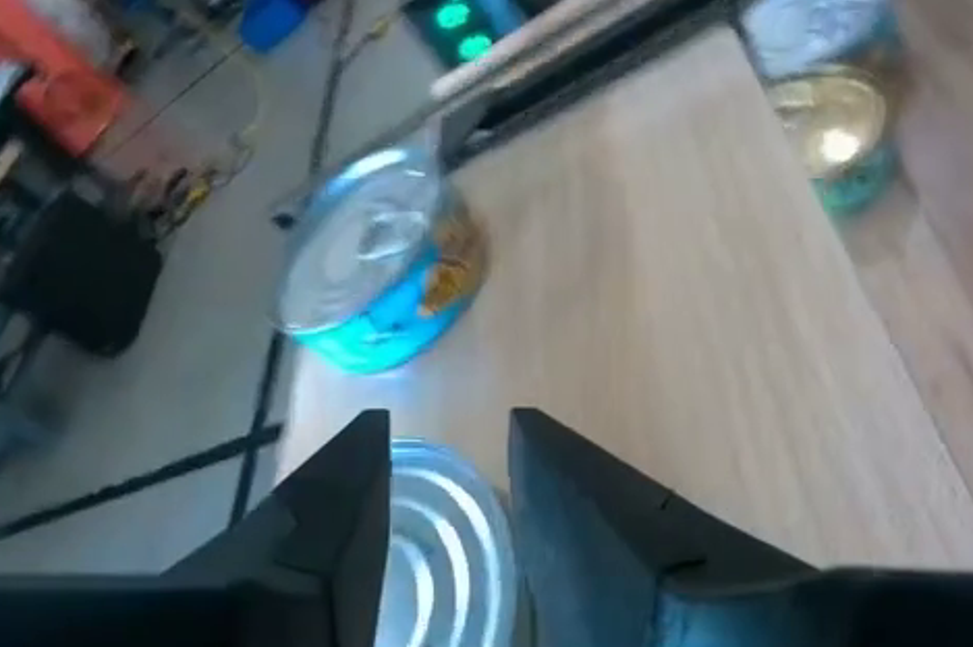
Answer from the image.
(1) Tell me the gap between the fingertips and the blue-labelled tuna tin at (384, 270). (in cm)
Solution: 11.8
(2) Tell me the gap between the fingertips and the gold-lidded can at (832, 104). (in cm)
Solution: 32.1
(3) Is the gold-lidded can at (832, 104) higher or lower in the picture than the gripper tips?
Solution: higher
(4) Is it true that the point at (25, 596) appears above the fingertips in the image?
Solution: no
